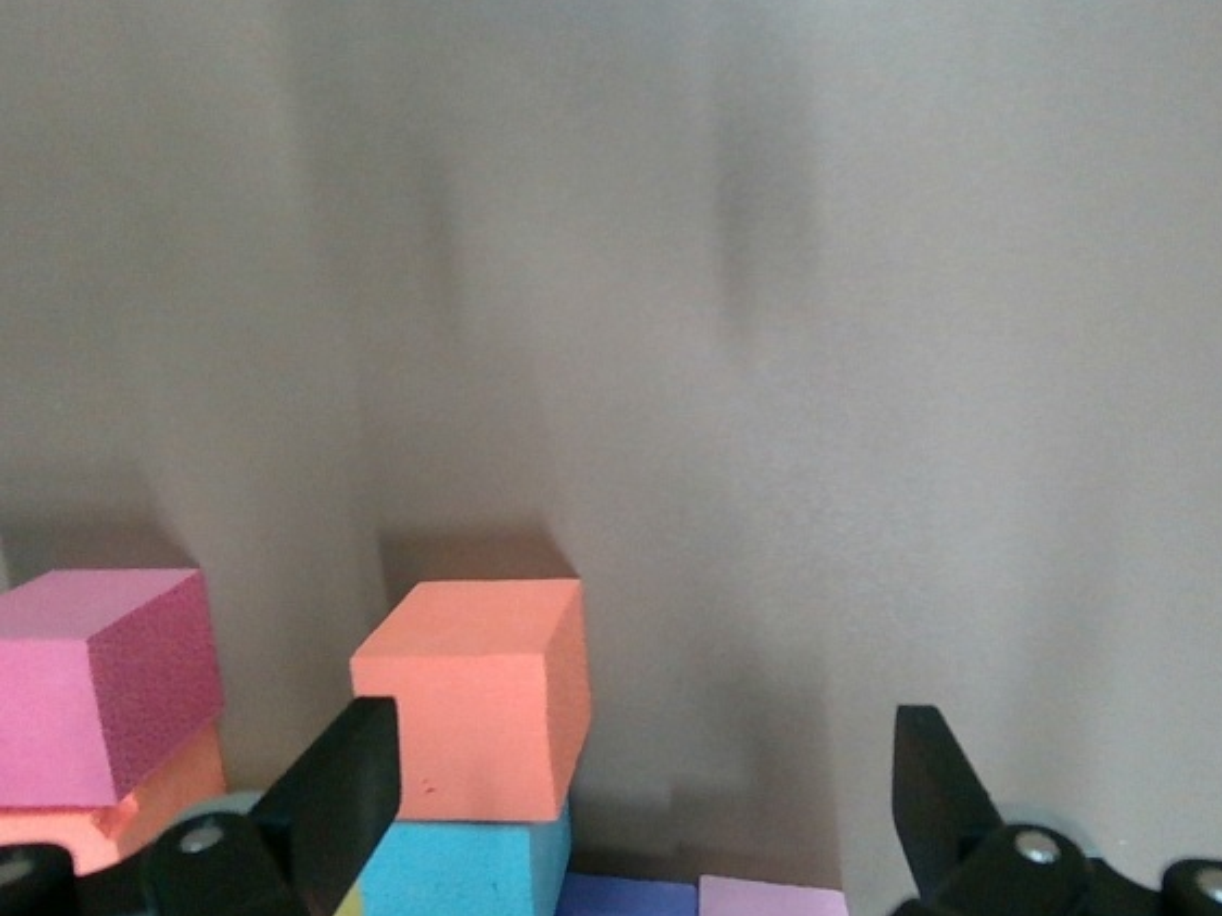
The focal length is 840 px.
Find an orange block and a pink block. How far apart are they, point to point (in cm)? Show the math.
Orange block: at (480, 660), depth ≈ 25.5 cm
Pink block: at (109, 654), depth ≈ 27.1 cm
Difference across the image ≈ 12.6 cm
Depth difference = 27.1 − 25.5 = 1.6 cm
Straight-line distance = √(difference across the image² + depth difference²) = √(12.6² + 1.6²) = 12.7 cm
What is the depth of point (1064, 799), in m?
0.328
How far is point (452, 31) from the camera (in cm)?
27.1
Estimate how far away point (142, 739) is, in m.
0.285
